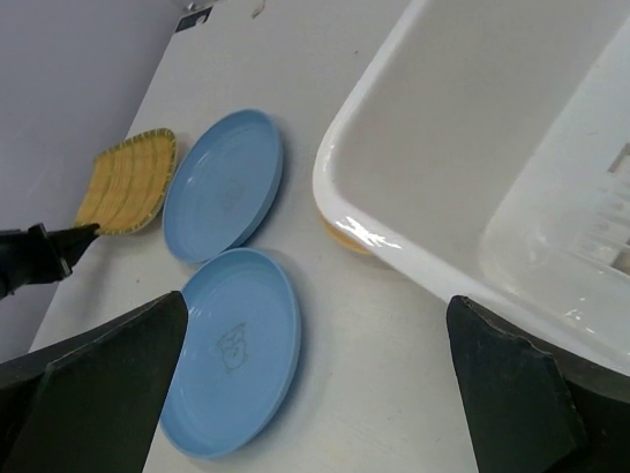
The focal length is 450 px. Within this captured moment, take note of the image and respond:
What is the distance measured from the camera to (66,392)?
0.279ft

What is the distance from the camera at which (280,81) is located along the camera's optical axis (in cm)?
58.2

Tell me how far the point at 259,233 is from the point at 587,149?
322mm

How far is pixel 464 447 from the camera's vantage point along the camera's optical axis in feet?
0.925

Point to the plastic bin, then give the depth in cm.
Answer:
(485,109), 26.3 cm

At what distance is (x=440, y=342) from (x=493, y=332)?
0.734 ft

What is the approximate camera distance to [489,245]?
1.013 ft

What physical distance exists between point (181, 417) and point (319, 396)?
0.162m

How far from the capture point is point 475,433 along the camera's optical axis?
0.118 meters

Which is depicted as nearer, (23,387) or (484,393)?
(23,387)

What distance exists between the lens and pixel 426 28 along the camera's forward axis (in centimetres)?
22.1

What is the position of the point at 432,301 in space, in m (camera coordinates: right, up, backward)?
(0.088, -0.049, -0.336)

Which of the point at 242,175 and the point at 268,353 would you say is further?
the point at 242,175

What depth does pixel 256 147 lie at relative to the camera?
0.548m

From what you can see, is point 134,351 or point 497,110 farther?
point 497,110

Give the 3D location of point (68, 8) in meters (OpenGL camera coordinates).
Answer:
(-0.415, 0.384, -0.788)

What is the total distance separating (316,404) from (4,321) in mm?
671

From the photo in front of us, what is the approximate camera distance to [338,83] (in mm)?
506
